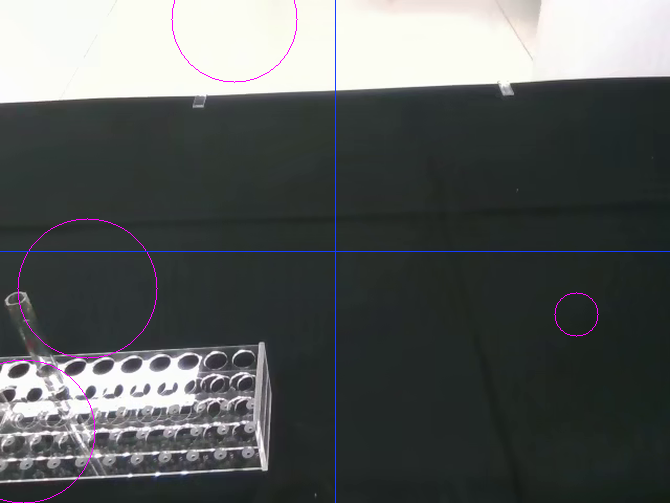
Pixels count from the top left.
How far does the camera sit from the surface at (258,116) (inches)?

About 39.9 inches

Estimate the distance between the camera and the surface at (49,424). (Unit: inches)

About 22.9 inches

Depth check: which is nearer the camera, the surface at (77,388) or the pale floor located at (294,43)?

The surface at (77,388)

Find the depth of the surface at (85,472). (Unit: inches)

About 21.7 inches

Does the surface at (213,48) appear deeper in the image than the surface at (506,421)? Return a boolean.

True

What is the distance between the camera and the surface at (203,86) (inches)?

About 86.5 inches

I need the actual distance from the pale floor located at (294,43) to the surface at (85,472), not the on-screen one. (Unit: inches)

About 84.1 inches

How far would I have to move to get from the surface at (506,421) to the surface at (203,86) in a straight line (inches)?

About 73.7 inches

